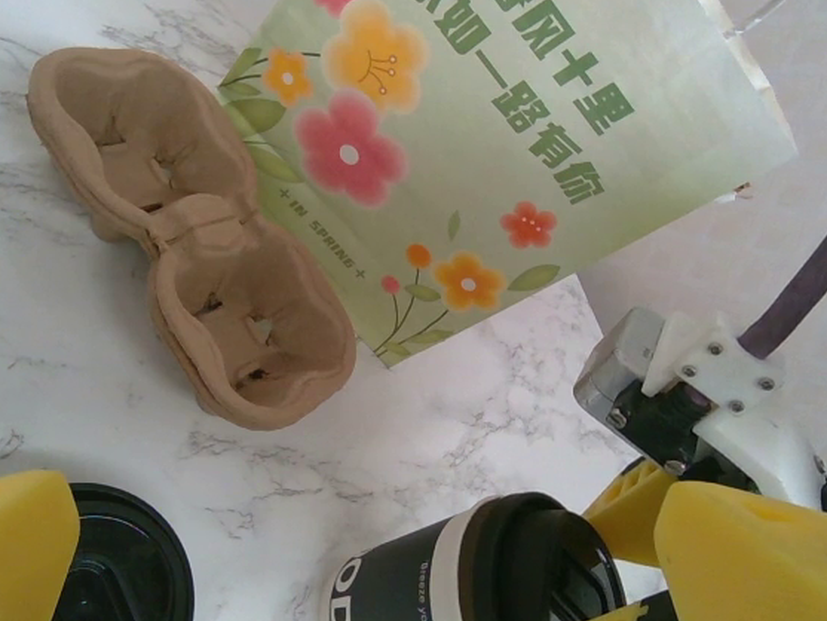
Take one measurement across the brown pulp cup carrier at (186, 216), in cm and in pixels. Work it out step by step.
Real size ≈ 21.3 cm
Edges: (86, 49), (305, 413)
Apparent size = sqrt((305 - 86)^2 + (413 - 49)^2) = 425 px
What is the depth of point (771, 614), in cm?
6.8
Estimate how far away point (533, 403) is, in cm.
53.3
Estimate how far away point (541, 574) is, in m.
0.22
